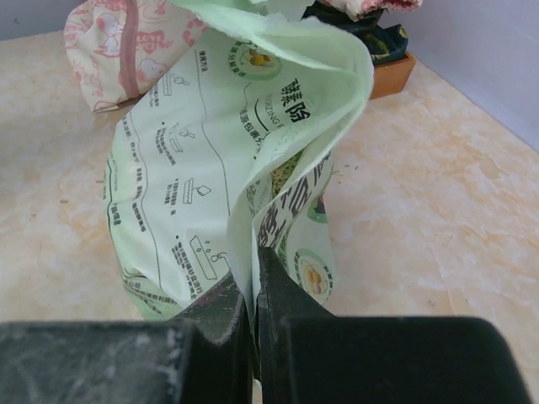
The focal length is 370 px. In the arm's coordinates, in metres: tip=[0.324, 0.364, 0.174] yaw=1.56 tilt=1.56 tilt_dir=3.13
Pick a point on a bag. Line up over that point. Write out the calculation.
Bag: pixel (129, 37)
Spot straight below the gripper: (259, 254)
Error right in the picture ≈ -0.141 m
Error up in the picture ≈ 0.308 m
Picture right, in the arm's axes = (cos(yaw), sin(yaw)) = (cos(1.56), sin(1.56)) = (0.011, 1.000)
Picture up, in the arm's axes = (-sin(yaw), cos(yaw)) = (-1.000, 0.011)
Move = error right × picture right + error up × picture up = -0.141 × (0.011, 1.000) + 0.308 × (-1.000, 0.011) = (-0.310, -0.138) m
Goal = tip + move = (0.324, 0.364) + (-0.310, -0.138) = (0.014, 0.226) m
Length of the move = √((-0.310)² + (-0.138)²) = 0.339 m
Lined up to begin with (within 0.02 m)? 0.339 ≥ 0.02, so no
